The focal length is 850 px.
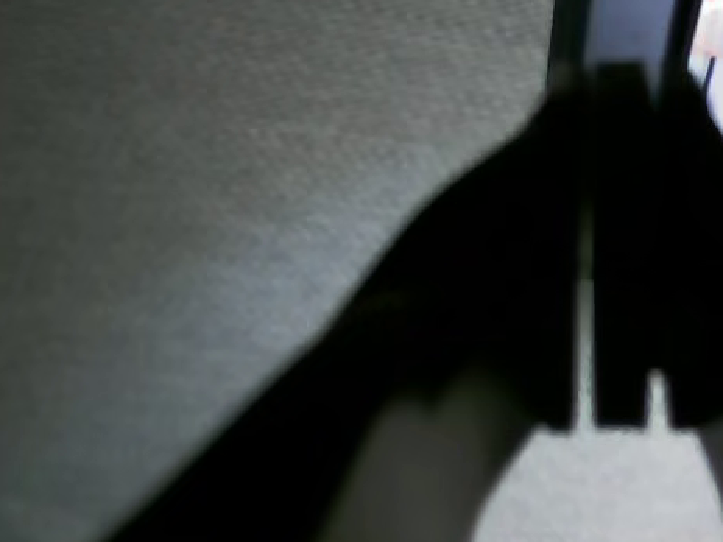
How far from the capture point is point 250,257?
81.5 cm

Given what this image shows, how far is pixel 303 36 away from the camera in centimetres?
65.7

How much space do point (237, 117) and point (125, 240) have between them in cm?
17.7

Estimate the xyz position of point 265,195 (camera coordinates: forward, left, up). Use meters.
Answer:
(0.763, 0.074, 0.065)

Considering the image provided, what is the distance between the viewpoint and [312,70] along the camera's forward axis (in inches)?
26.59

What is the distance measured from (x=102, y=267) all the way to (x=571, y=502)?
54.4cm

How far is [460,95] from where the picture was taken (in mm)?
659

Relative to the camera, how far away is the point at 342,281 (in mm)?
810

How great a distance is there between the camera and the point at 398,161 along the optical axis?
28.04 inches

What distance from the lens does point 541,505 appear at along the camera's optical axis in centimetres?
98.1

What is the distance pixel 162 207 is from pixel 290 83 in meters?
0.178

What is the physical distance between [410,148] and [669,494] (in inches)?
20.82

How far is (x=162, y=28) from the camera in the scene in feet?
2.238

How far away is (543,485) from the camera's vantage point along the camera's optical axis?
961mm

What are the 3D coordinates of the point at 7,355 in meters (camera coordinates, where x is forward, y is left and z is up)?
(0.961, 0.324, -0.078)

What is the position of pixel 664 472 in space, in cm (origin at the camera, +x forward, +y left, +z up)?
(91.7, -33.3, -23.0)

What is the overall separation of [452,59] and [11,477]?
0.731 meters

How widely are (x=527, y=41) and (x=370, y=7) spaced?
11.6 centimetres
